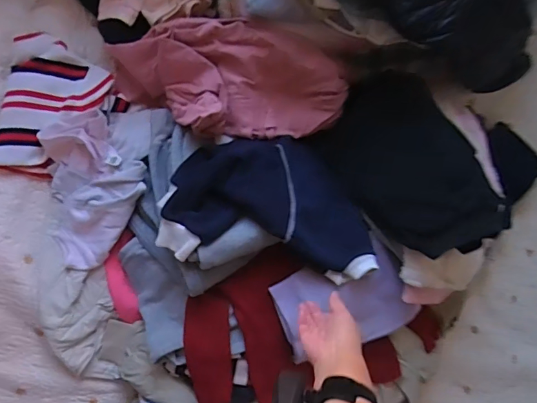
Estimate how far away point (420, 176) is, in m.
0.750
